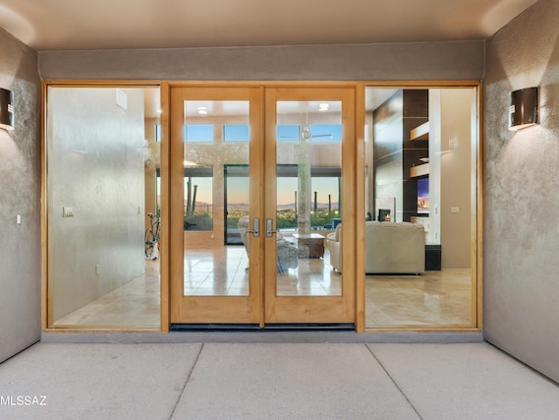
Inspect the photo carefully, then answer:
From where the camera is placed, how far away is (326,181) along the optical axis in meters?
3.48

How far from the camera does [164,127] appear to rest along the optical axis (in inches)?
130

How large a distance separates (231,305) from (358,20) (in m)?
2.81

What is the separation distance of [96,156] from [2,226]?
2.02 m

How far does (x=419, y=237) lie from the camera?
6.06 meters

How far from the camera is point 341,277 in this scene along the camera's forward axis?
134 inches

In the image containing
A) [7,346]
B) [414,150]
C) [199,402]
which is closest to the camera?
[199,402]

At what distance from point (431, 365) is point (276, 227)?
5.88 feet

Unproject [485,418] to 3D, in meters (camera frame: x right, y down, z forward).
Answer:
(1.28, 1.29, 2.13)

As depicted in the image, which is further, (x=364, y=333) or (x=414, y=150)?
(x=414, y=150)

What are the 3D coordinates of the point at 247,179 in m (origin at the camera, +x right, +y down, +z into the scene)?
(-0.33, -0.31, 3.43)

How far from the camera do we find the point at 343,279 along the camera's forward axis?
3.40 m

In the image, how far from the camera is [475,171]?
3.40 meters

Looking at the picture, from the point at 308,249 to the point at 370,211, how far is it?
22.0 feet

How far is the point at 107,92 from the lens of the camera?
4882 mm

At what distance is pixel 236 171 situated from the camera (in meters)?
3.44

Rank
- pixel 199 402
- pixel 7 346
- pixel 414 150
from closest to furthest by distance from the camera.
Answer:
pixel 199 402 < pixel 7 346 < pixel 414 150

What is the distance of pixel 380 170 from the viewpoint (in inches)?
378

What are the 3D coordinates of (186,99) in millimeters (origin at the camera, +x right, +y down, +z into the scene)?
(-932, -1098, 3398)

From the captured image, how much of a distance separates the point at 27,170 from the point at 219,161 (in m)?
1.73

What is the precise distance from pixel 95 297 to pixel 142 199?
2.23 m

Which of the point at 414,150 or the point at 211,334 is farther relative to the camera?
the point at 414,150

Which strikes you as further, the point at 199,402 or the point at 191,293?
the point at 191,293
